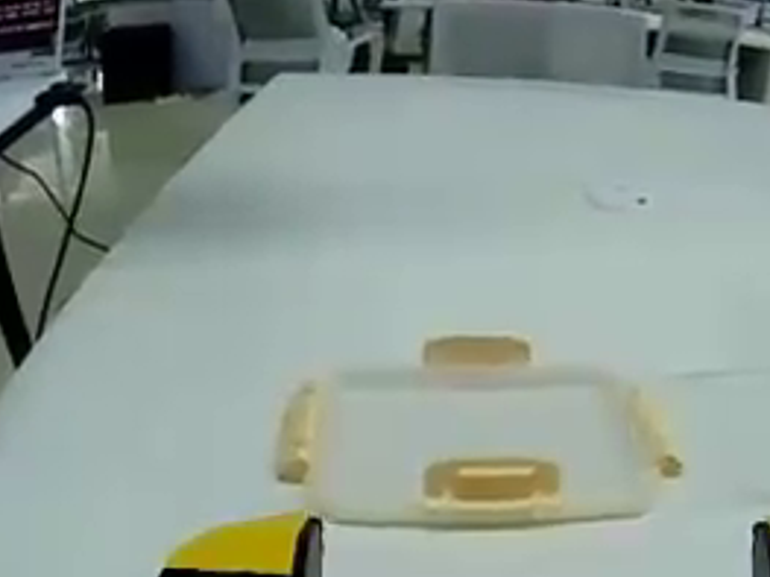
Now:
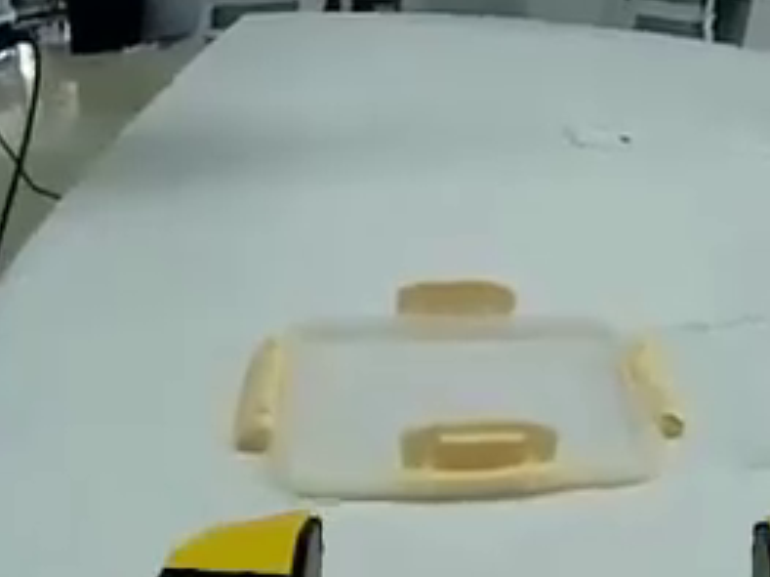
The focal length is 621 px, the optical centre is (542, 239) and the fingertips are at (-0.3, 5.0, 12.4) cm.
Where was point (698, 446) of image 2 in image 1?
[695, 484]
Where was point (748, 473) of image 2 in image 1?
[742, 506]
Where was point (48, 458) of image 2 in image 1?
[98, 484]
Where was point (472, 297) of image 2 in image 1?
[492, 349]
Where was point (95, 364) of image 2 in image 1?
[143, 404]
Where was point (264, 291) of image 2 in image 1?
[298, 341]
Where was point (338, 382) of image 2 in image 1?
[369, 422]
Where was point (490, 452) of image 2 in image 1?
[503, 485]
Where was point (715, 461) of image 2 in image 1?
[712, 497]
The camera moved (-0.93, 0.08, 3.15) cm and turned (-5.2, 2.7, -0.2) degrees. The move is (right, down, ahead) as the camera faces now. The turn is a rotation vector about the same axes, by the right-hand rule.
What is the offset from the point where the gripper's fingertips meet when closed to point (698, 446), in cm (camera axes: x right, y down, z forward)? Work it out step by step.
Match in image 1: (695, 484)
Lens distortion: too large to triangulate
Depth by eye: about 27.6 cm
Right of the camera: about 7.4 cm
Down from the camera: about 9.8 cm
From the fingertips = (right, down, depth) - fingertips = (7.4, 9.8, 27.6) - (-0.3, 5.0, 12.4) = (7.7, 4.8, 15.2) cm
Between the fingers? no
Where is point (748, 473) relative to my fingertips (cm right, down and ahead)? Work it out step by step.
Match in image 1: (742, 506)
Lens distortion: too large to triangulate
Depth by eye: about 26.3 cm
Right of the camera: about 9.6 cm
Down from the camera: about 10.9 cm
From the fingertips = (right, down, depth) - fingertips = (9.6, 10.9, 26.3) - (-0.3, 5.0, 12.4) = (9.9, 5.9, 13.9) cm
Between the fingers? no
